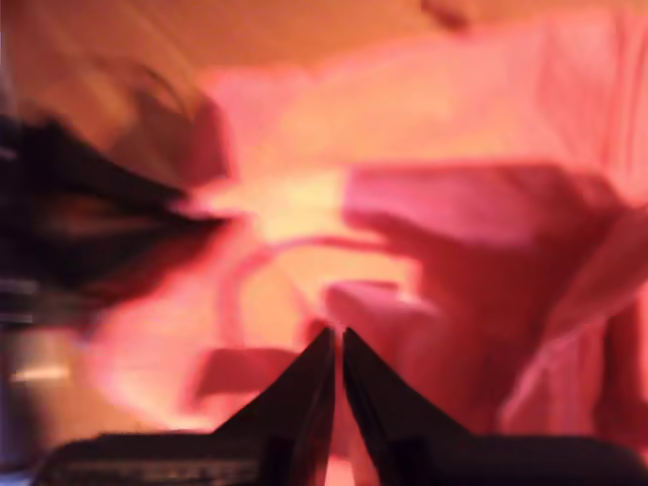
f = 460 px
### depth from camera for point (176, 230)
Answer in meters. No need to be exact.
That's 0.21 m.

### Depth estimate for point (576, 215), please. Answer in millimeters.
That's 173 mm.

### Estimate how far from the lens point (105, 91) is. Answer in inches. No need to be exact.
Point (105, 91) sits about 12 in away.

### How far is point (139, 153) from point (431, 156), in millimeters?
Around 179 mm, point to point.

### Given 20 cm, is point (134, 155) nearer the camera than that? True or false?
false

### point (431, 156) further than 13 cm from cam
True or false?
true

